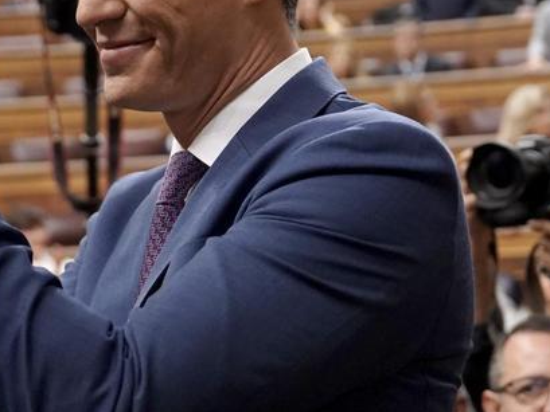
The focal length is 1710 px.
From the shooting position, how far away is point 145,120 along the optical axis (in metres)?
8.66

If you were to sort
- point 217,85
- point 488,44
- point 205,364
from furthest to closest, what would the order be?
point 488,44 > point 217,85 > point 205,364

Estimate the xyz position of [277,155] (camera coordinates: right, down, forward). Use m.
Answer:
(0.00, -0.03, 1.17)

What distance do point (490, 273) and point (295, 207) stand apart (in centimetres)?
152

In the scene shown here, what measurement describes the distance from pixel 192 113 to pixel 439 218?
0.21m

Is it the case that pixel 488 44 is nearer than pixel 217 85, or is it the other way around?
pixel 217 85

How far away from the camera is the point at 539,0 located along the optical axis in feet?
33.7

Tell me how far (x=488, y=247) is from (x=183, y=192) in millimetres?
1329

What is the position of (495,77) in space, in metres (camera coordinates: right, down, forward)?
(1.10, -0.65, 8.72)

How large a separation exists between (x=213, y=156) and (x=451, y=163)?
0.18m

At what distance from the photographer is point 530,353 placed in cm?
250

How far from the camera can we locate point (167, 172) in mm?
1287

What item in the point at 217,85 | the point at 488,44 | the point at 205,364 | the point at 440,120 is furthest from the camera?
the point at 488,44

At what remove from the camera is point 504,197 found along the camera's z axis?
94.2 inches

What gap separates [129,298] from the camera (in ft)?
4.00

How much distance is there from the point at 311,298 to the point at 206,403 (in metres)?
0.10

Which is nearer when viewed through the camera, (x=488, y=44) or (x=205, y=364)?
(x=205, y=364)

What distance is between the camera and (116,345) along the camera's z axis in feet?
3.40

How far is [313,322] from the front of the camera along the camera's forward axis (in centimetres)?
107

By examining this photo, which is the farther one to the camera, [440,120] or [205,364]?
[440,120]

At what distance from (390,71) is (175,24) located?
8.13 meters

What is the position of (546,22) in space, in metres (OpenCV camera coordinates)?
(1.42, -0.97, 9.18)

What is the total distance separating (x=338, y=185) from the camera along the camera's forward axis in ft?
3.65
